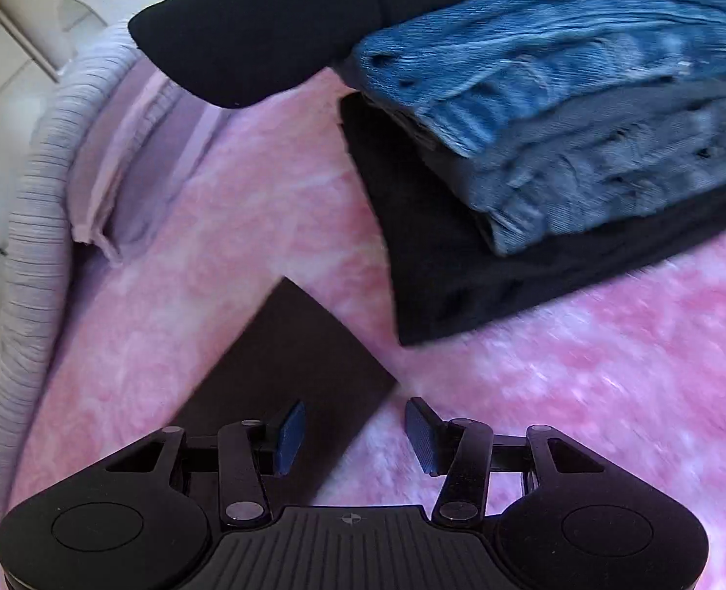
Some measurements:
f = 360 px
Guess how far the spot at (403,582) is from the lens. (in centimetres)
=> Roughly 3.9 centimetres
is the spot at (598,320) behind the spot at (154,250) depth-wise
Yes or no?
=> No
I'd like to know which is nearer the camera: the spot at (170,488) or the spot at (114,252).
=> The spot at (170,488)
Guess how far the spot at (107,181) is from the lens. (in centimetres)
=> Roughly 37.3 centimetres
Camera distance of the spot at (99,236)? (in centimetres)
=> Roughly 37.5 centimetres
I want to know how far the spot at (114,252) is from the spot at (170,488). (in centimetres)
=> Roughly 46.0 centimetres
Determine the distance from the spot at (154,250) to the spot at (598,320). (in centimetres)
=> Roughly 52.6 centimetres
